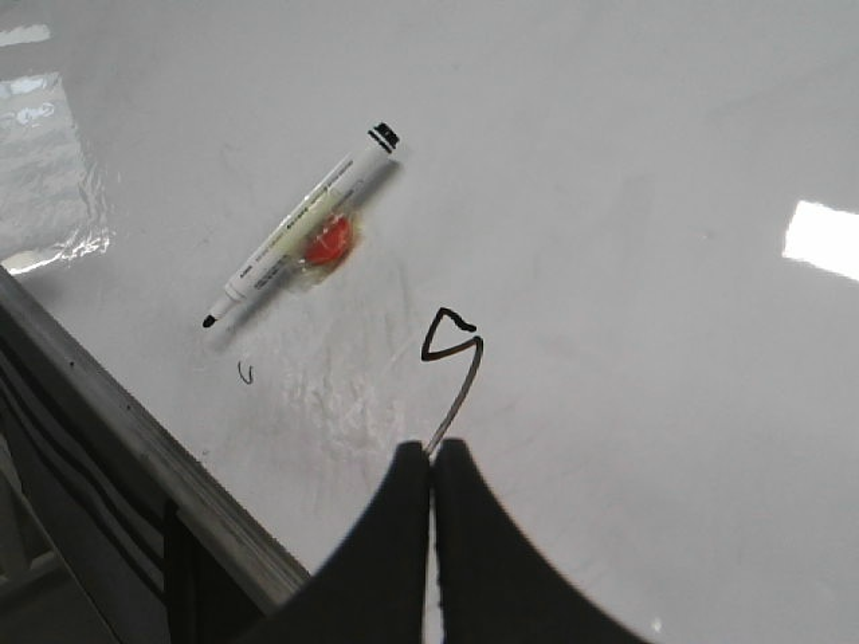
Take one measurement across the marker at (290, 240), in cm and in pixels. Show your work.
Actual size: about 13.1 cm
Edges: (223, 315), (391, 130)
Size in pixels = sqrt((391 - 223)^2 + (315 - 130)^2) = 250 px
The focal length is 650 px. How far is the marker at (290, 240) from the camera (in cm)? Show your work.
Distance from the camera = focal length * actual size / size in pixels = 650 * 13.1 / 250 = 34.1 cm
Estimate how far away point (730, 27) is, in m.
0.293
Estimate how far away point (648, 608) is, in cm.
22.5
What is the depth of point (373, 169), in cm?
35.0
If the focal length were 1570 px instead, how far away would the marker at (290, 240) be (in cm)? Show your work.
Distance from the camera = focal length * actual size / size in pixels = 1570 * 13.1 / 250 = 82.3 cm
